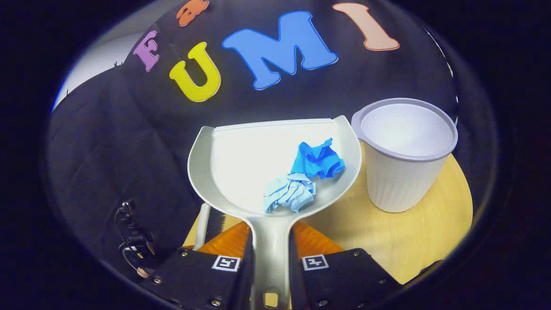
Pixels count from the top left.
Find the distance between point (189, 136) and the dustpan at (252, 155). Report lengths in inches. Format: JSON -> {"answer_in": 27.2}
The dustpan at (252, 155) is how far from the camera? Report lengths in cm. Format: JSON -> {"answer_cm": 16.9}
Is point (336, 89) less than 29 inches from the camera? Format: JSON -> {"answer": true}
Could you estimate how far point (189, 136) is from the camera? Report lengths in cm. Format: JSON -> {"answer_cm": 69.8}
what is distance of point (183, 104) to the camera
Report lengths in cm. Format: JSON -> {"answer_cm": 58.1}
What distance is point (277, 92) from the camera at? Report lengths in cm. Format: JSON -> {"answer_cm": 49.0}
